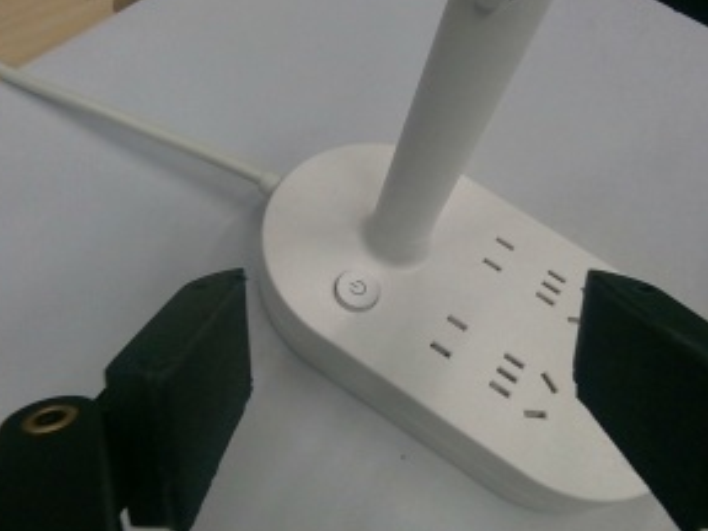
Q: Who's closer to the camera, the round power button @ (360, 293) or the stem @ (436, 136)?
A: the stem
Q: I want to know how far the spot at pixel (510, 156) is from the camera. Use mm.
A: 282 millimeters
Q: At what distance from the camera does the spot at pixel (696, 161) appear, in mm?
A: 305 millimeters
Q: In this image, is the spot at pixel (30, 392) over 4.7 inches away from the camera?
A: yes
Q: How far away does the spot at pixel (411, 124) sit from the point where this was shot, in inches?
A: 5.9 inches
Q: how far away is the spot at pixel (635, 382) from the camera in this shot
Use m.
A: 0.083 meters
